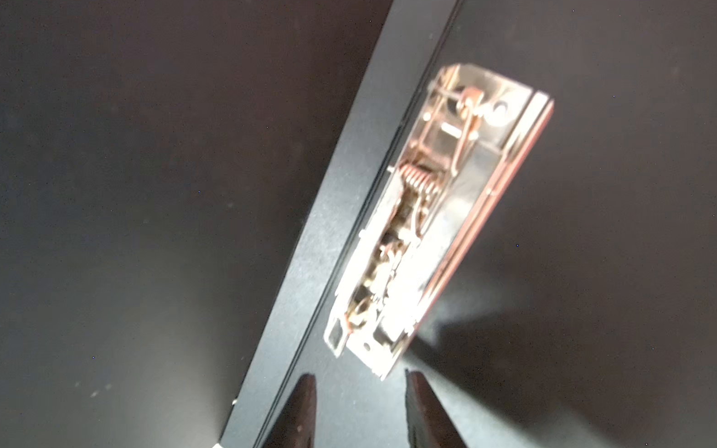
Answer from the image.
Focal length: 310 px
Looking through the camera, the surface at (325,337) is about 0.122m away.
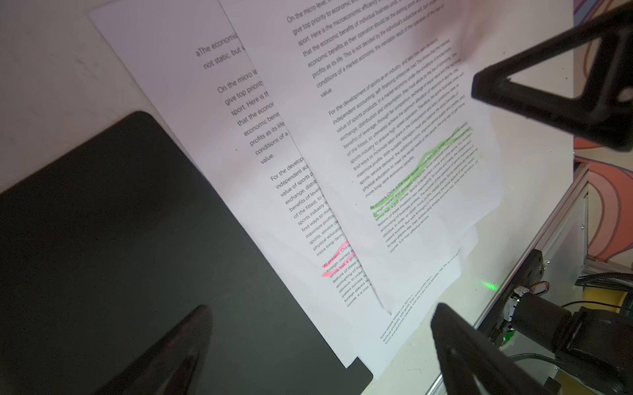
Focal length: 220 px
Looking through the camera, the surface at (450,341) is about 0.082m away.
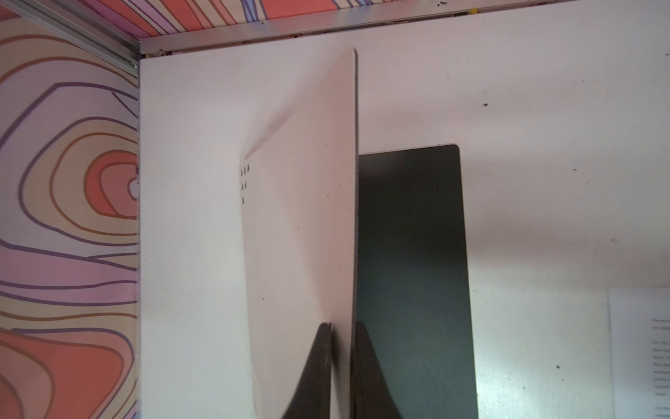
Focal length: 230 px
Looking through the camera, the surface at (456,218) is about 0.249m away.
